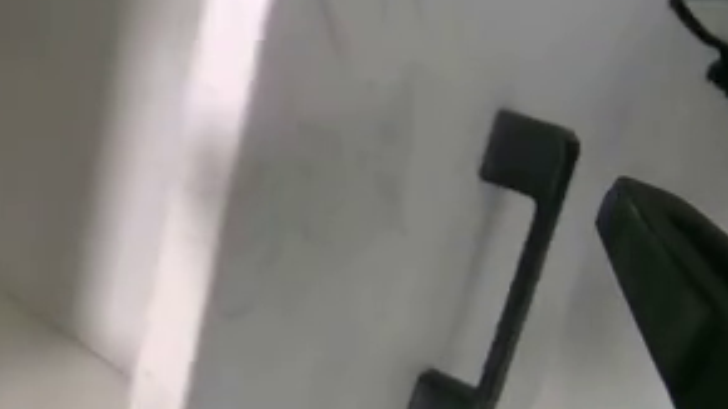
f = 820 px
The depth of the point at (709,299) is 4 in.
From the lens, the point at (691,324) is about 4 in away.
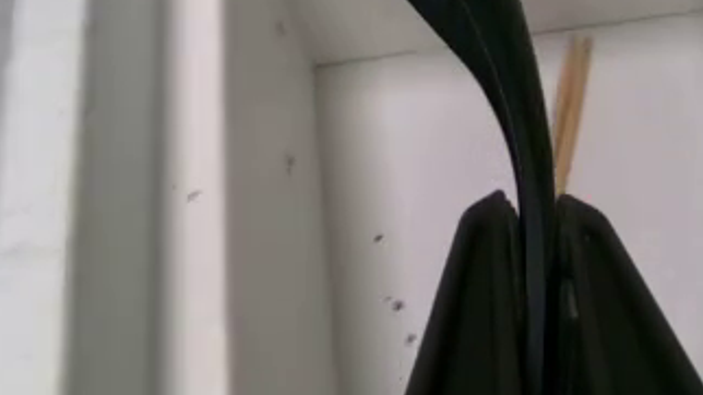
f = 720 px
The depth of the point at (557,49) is 13 in.
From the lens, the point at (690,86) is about 12 in away.
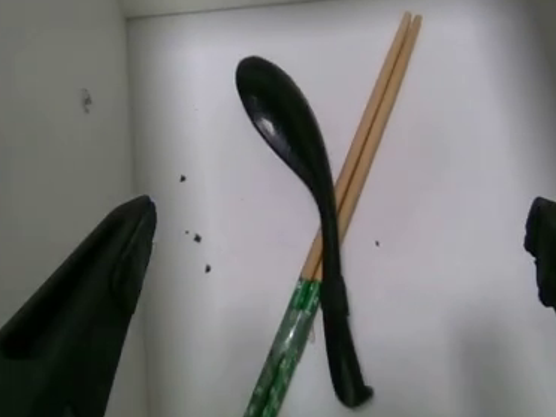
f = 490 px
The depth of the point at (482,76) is 10 in.
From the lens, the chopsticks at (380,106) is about 10 in away.
